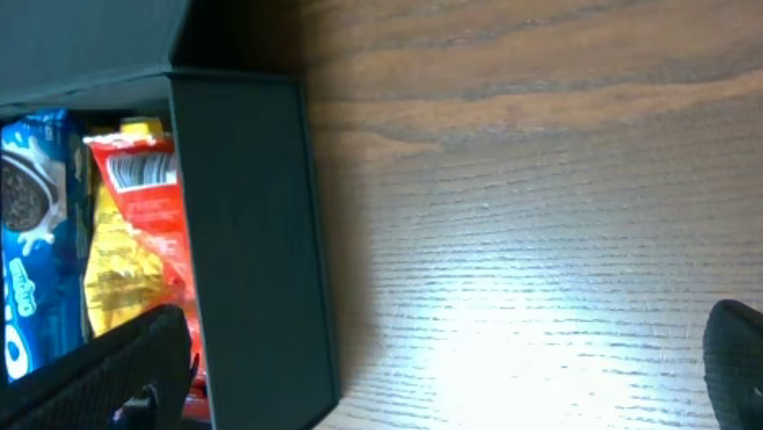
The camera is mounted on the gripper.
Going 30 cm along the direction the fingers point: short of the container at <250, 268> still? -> No.
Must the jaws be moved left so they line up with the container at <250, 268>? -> Yes.
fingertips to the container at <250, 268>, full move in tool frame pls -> Left by 8.5 cm, down by 7.6 cm and forward by 12.1 cm.
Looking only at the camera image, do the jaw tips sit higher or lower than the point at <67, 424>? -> Higher.
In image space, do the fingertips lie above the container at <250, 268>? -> No.
